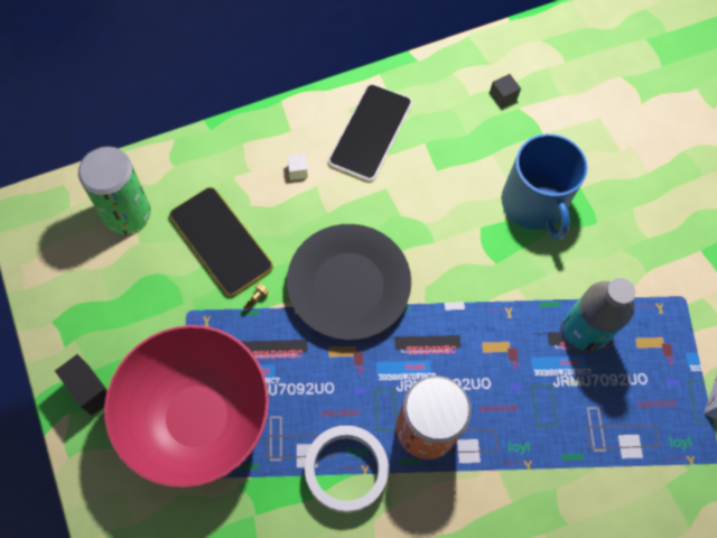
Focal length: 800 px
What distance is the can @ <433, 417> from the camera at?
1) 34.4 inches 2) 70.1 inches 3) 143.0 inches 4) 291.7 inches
1
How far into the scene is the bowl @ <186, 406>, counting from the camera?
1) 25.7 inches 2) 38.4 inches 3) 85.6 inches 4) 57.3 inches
2
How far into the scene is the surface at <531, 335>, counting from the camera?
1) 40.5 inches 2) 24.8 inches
1
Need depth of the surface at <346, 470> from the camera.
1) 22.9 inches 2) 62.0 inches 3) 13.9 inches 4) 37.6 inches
4
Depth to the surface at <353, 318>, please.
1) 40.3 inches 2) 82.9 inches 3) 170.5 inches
1
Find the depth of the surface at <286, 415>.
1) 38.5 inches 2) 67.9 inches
1
